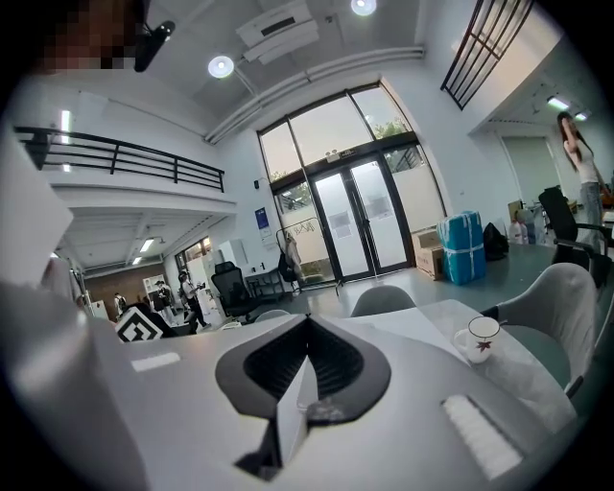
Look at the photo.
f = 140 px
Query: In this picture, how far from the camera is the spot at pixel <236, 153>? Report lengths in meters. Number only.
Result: 3.128
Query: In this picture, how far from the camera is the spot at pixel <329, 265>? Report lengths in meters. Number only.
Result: 2.992
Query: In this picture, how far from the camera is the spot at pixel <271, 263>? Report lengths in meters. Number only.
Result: 3.096
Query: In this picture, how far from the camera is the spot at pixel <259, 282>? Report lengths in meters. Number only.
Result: 3.083
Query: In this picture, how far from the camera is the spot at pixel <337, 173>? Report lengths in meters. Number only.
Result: 2.766
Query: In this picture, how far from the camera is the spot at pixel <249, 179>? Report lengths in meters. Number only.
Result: 3.075
